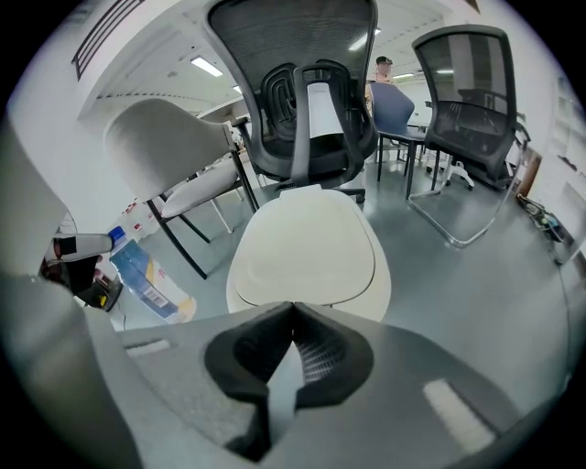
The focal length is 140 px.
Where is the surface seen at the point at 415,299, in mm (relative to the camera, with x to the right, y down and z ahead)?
(468, 256, 406)

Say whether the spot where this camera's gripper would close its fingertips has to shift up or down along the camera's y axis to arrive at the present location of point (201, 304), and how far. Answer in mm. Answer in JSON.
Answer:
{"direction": "down", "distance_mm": 325}

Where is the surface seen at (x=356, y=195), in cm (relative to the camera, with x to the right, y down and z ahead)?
(42.2, -25.9, 88.3)

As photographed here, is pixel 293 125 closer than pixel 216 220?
Yes

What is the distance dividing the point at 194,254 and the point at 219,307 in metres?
0.549

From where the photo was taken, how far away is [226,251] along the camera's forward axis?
2.818ft

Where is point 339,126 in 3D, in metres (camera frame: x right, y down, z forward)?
(0.133, -0.320, 0.344)

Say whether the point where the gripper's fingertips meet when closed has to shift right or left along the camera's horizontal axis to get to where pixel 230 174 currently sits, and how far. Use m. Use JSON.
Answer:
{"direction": "left", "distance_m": 0.274}

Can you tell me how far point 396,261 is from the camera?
0.542 metres

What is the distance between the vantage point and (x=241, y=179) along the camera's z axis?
56.0 cm

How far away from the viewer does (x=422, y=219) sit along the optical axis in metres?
0.669

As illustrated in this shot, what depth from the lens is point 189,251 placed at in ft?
3.102

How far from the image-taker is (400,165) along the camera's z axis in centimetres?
128.9

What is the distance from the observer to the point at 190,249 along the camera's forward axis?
3.139ft

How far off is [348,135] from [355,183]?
54.3 cm

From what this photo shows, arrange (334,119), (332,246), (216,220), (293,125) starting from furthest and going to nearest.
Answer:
(216,220), (293,125), (334,119), (332,246)

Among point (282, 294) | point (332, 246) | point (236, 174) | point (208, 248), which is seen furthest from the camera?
point (208, 248)

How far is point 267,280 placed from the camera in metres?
0.164

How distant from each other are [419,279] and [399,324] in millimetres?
219

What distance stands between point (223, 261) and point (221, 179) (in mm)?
505

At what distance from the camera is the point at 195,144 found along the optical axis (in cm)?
32.8

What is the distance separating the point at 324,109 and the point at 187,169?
45.3 cm

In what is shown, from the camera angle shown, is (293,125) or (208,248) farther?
(208,248)

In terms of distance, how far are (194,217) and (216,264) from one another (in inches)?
37.35

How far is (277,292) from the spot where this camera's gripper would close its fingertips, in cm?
4.7

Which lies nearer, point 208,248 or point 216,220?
point 208,248

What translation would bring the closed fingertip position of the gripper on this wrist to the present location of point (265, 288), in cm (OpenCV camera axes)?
(-2.9, 1.3, 5.1)
